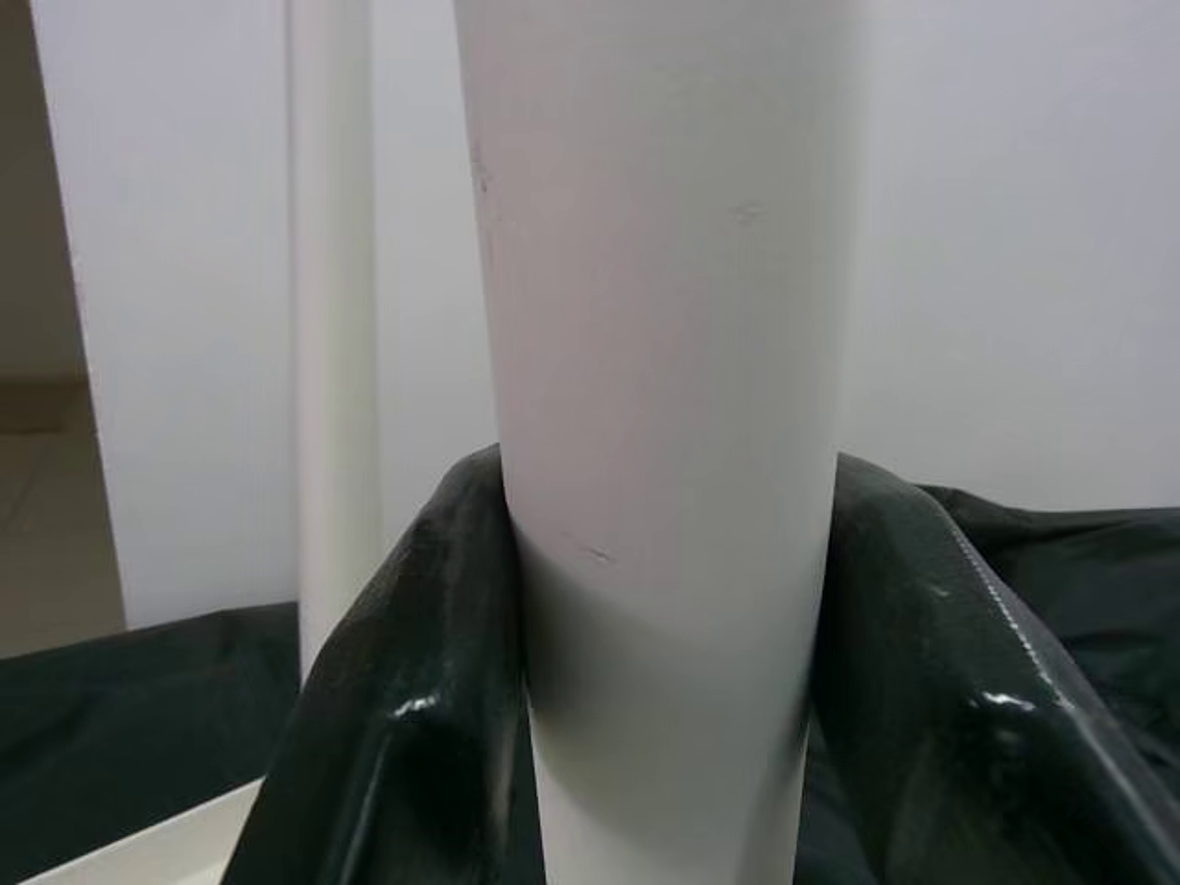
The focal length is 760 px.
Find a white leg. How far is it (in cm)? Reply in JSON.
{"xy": [660, 142], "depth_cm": 5.7}
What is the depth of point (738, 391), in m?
0.062
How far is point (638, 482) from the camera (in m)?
0.064
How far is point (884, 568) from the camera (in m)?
0.065
